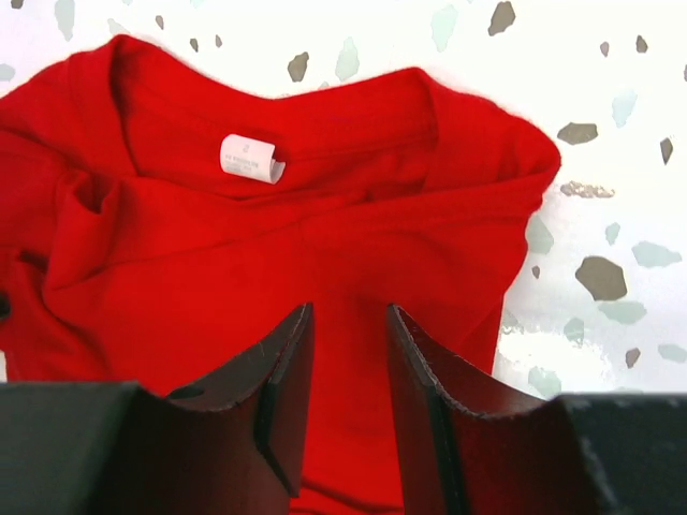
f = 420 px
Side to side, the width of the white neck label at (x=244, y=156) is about 0.015 m.
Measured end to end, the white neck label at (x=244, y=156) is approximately 0.028 m.
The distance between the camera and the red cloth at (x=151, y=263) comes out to 0.203 m.
